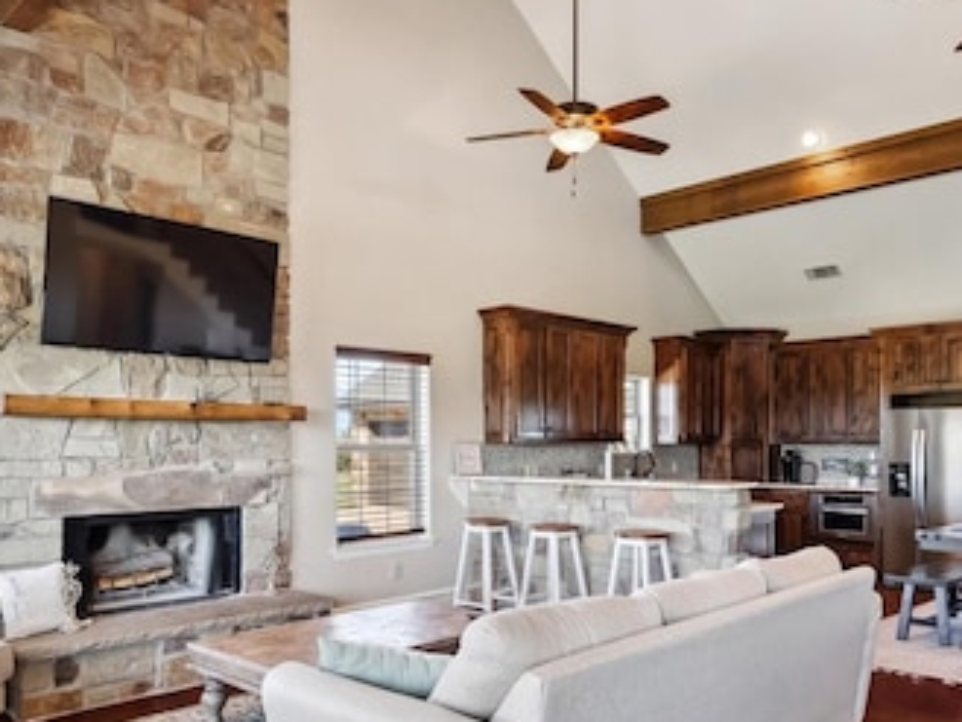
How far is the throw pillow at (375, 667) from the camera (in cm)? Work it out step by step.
Edges: (317, 655), (441, 676)
Real span ~ 36.4 cm
Span in pixels = sqrt((441 - 317)**2 + (676 - 655)**2) = 126 px
Focal length ~ 830 px
Depth = focal length * real span / span in pixels = 830 * 36.4 / 126 = 239.8 cm
